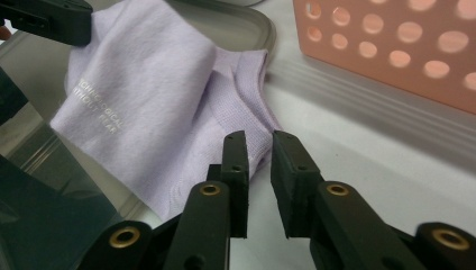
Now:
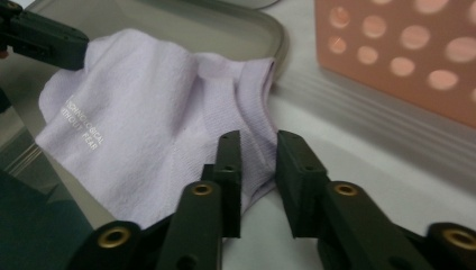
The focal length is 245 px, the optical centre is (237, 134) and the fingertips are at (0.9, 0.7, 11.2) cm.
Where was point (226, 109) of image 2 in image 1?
[228, 94]
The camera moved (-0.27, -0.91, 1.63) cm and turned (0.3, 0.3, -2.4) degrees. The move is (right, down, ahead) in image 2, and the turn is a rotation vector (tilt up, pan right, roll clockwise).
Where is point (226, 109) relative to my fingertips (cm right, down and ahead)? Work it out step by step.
Match in image 1: (228, 94)
Lens distortion: small
Corrected for the turn = (228, 94) rotated by (-0.3, -0.3, 2.4) degrees = (228, 95)
Disparity in y = 95 − 109 = -14 px
Pixels from centre = 95 − 134 = -39 px
Depth = (focal length × move down − pixels from centre × move ahead) / disparity = (245 × (-0.91) − (-39) × 1.63) / (-14) = (-222.95 − (-63.57)) / (-14) = -159.38 / (-14) = 11.4 cm
Right of the camera = (x − centre x) × depth / focal length = (226 − 237) × 11.4 / 245 = -0.5 cm
Down from the camera = (y − centre y) × depth / focal length = (109 − 134) × 11.4 / 245 = -1.2 cm
From the fingertips = (right, down, depth) − fingertips = (-0.5, -1.2, 11.4) − (0.9, 0.7, 11.2) = (-1.4, -1.9, 0.2) cm
Between the fingers? maybe
